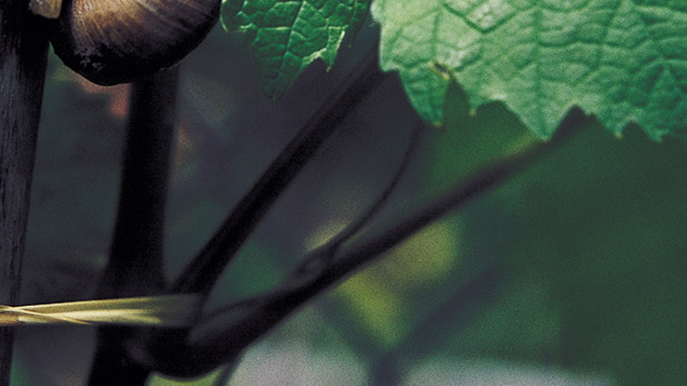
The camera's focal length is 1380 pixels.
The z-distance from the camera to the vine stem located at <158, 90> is 30.5 cm.
